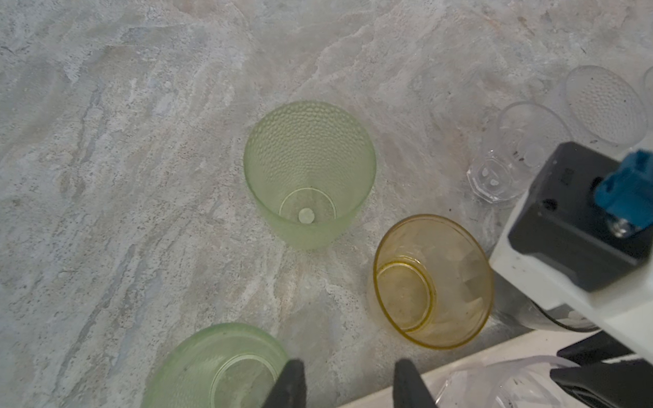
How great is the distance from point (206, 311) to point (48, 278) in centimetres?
11.4

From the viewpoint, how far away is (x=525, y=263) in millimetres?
116

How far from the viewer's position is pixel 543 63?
0.379 meters

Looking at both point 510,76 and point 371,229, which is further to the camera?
point 510,76

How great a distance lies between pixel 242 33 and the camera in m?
0.359

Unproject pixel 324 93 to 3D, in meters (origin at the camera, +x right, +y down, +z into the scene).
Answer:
(-0.001, -0.103, 0.342)

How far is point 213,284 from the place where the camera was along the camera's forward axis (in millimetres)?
276

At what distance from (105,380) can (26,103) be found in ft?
0.752

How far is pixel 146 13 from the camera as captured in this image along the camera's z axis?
1.177 ft

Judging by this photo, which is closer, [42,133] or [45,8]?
[42,133]

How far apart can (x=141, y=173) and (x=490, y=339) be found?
31.0 cm

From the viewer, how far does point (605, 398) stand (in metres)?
0.144

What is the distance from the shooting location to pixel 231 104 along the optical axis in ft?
1.087

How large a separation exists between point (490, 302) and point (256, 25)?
1.085 feet

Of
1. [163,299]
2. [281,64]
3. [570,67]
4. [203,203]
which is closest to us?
[163,299]

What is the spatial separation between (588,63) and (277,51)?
1.201 feet

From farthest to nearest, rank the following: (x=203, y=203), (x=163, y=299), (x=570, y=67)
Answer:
(x=570, y=67), (x=203, y=203), (x=163, y=299)

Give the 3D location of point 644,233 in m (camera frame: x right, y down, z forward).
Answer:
(0.089, 0.008, 0.091)

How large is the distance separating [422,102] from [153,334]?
0.979ft

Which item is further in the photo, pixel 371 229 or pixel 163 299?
pixel 371 229

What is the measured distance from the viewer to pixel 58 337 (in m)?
0.259

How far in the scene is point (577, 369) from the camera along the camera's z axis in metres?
0.168

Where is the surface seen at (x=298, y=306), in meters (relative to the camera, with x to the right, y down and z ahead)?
(-0.020, 0.072, 0.275)
